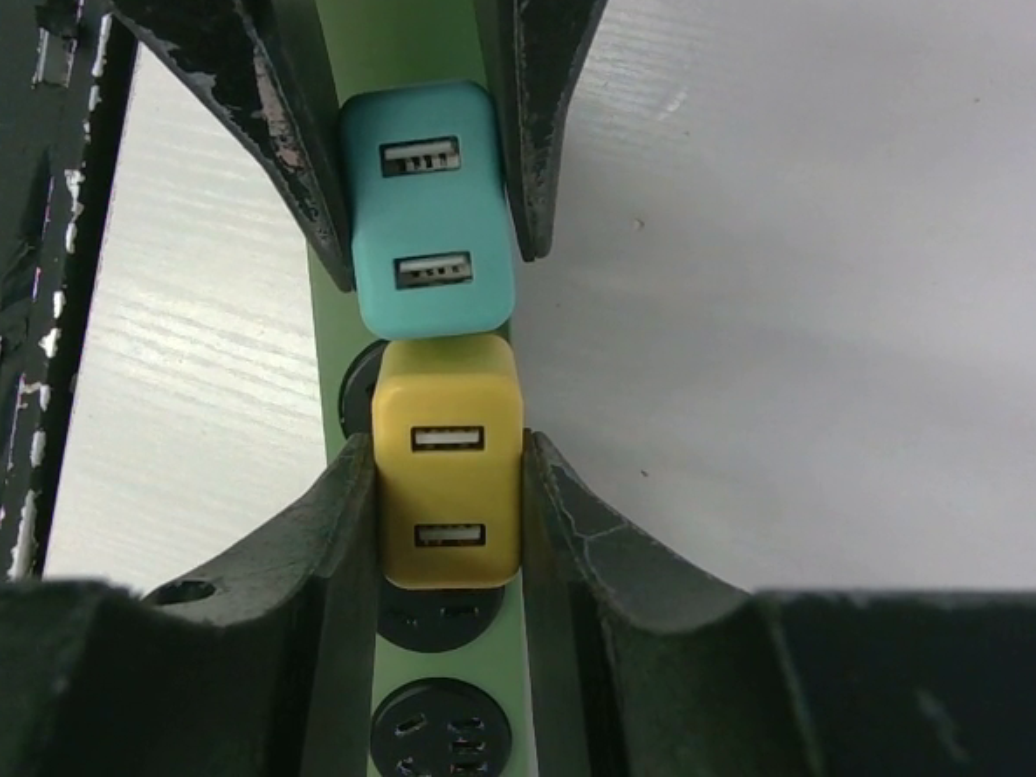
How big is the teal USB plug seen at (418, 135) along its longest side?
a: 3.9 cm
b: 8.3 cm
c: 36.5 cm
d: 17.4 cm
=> a: 3.9 cm
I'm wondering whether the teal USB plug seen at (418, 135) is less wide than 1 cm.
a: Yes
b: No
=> b: No
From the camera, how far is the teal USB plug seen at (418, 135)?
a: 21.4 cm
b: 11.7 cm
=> b: 11.7 cm
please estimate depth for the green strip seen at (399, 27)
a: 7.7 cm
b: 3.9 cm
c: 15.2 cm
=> c: 15.2 cm
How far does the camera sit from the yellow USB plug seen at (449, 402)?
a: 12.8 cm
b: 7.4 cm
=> a: 12.8 cm
